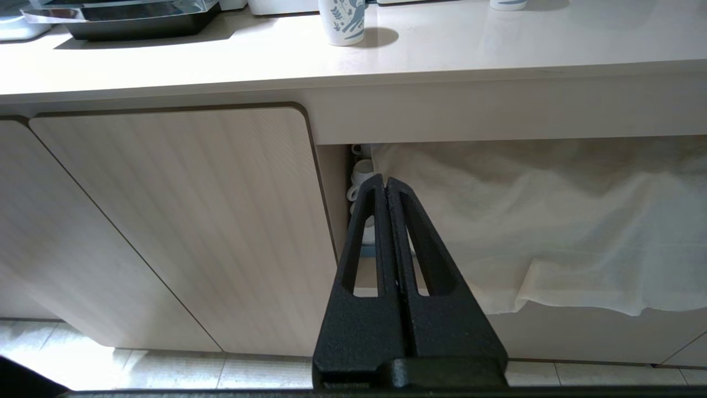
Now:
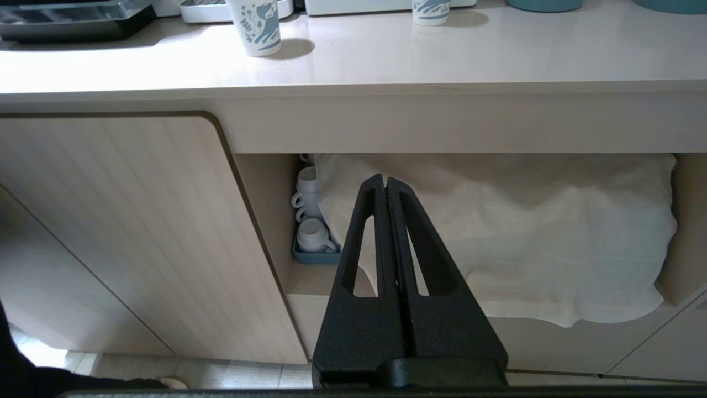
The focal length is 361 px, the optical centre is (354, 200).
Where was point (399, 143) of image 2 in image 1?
[489, 131]
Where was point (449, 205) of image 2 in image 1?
[513, 194]
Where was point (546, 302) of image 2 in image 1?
[612, 291]
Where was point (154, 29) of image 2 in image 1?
[221, 22]
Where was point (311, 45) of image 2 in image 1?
[394, 33]
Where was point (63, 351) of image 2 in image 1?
[110, 349]
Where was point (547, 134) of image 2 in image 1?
[646, 117]
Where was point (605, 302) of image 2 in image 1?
[675, 290]
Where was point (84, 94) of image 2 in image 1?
[174, 88]
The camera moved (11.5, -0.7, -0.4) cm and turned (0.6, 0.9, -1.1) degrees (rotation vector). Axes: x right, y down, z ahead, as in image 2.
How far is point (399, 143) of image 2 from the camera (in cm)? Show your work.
Same point in image 1: (489, 131)
Lens distortion: small
Corrected for the turn = (489, 131) rotated by (-0.6, -0.9, 1.1) degrees = (484, 138)
Shift in x = 484 - 399 = 85 px
Pixels from centre = 484 - 354 = 130 px
Depth = (focal length × move right - pixels from centre × move ahead) / shift = (361 × 11.5 - 130 × (-0.4)) / 85 = (4151.5 - (-52)) / 85 = 4203.5 / 85 = 49.5 cm
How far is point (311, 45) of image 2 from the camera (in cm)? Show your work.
Same point in image 1: (394, 33)
Lens distortion: small
Corrected for the turn = (394, 33) rotated by (-0.6, -0.9, 1.1) degrees = (391, 39)
Shift in x = 391 - 311 = 80 px
Pixels from centre = 391 - 354 = 37 px
Depth = (focal length × move right - pixels from centre × move ahead) / shift = (361 × 11.5 - 37 × (-0.4)) / 80 = (4151.5 - (-14.8)) / 80 = 4166.3 / 80 = 52.1 cm
